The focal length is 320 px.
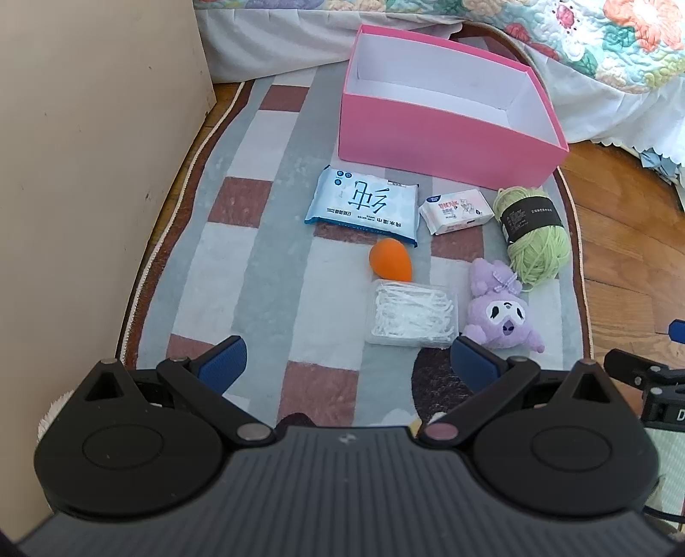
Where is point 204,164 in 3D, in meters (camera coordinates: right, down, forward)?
(-0.191, -0.134, 0.389)

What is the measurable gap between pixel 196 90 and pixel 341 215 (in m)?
0.288

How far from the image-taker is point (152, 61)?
0.254m

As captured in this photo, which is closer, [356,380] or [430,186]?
[356,380]

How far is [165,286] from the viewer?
31.8 centimetres

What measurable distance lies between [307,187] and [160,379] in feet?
1.076

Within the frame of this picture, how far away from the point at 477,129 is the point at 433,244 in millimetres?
144

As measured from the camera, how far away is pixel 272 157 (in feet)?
1.307

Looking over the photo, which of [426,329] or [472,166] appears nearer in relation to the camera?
[426,329]

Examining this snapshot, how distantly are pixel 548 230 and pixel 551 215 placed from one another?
2.4 centimetres

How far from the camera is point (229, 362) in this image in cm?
11.6

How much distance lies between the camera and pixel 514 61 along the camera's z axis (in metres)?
0.381

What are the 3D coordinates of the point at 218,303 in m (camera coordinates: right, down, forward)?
(-0.133, 0.042, 0.316)

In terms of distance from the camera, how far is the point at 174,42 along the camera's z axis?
0.281m

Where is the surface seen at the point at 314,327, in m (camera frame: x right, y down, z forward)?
(-0.031, 0.064, 0.314)

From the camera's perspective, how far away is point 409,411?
0.286 m

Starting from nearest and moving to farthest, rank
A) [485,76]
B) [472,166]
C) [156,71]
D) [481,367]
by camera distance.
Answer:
[481,367] < [156,71] < [472,166] < [485,76]

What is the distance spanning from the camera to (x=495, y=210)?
0.364 m

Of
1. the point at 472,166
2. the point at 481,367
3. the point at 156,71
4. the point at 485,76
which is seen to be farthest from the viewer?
the point at 485,76

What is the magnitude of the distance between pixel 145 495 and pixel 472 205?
1.290 feet

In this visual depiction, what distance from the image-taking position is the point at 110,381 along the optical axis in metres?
0.073

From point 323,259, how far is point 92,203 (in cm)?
24.8

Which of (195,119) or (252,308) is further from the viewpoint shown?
(195,119)
